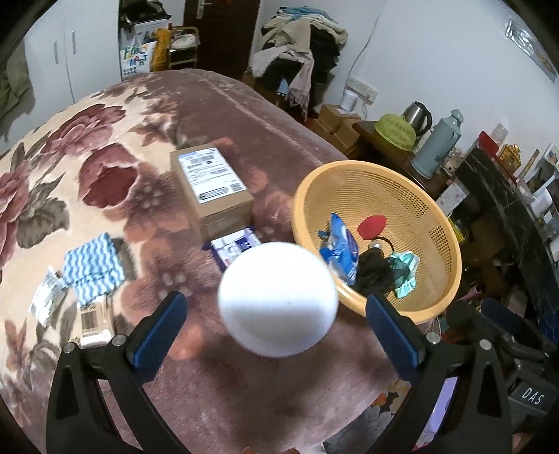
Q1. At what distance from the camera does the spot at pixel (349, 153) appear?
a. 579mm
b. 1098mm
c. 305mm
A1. b.

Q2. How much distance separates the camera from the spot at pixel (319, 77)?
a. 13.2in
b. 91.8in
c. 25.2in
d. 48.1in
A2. d.

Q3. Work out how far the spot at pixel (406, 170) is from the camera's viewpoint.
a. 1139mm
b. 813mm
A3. b.

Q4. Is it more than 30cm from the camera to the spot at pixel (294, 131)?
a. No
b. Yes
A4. b.

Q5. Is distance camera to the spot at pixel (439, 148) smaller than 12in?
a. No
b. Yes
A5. a.

